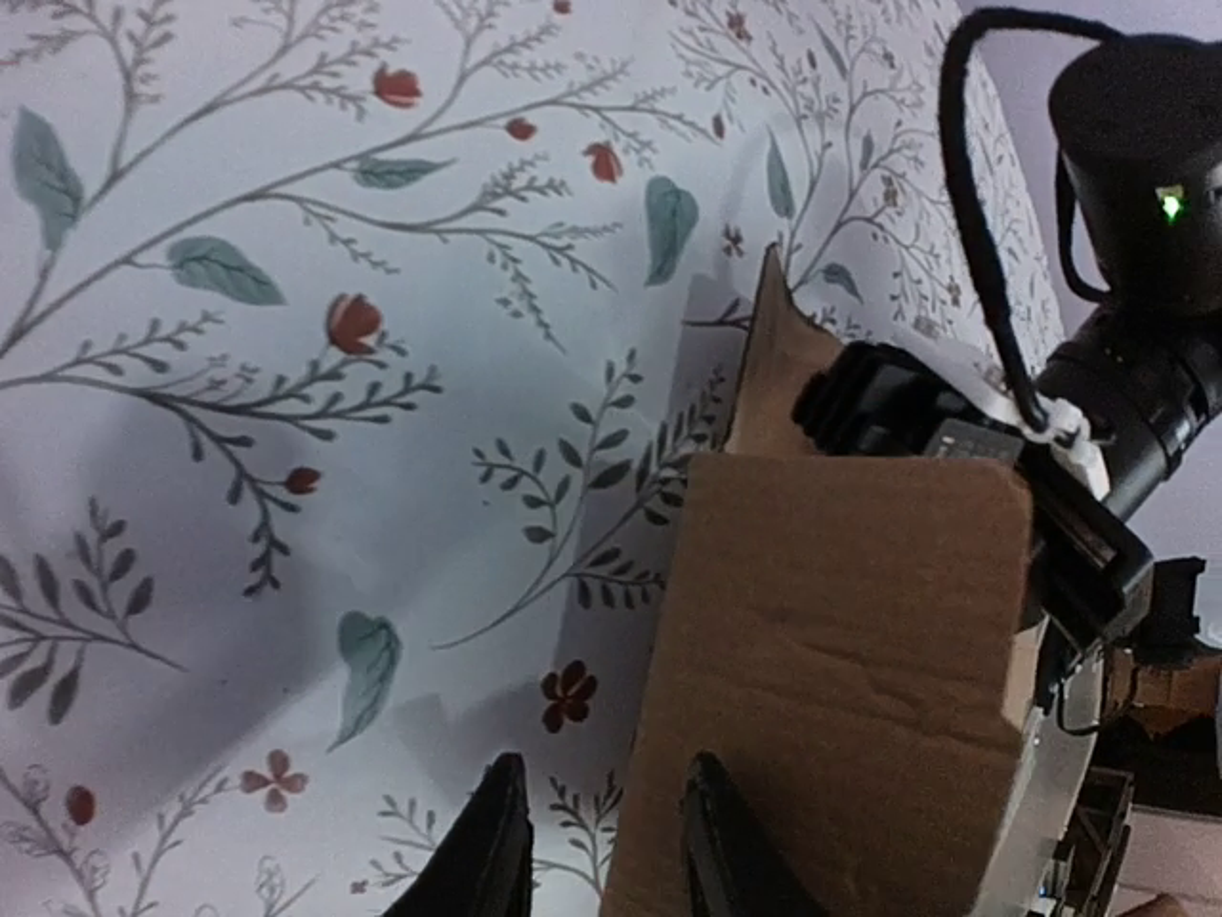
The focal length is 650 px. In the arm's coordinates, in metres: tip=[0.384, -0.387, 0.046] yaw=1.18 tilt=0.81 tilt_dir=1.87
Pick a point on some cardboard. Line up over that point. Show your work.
Cardboard: pixel (837, 654)
Going straight down, the gripper lands at: (472, 706)
Error right in the picture ≈ 0.017 m
Error up in the picture ≈ 0.024 m
Picture right, in the arm's axes = (cos(yaw), sin(yaw)) = (cos(1.18), sin(1.18)) = (0.381, 0.925)
Picture up, in the arm's axes = (-sin(yaw), cos(yaw)) = (-0.925, 0.381)
Move = error right * picture right + error up * picture up = 0.017 * (0.381, 0.925) + 0.024 * (-0.925, 0.381) = (-0.016, 0.025) m
Target = tip + move = (0.384, -0.387) + (-0.016, 0.025) = (0.368, -0.362) m
Length of the move = sqrt((-0.016)^2 + 0.025^2) = 0.030 m
Lined up to begin with (within 0.02 m)? 0.030 >= 0.02, so no
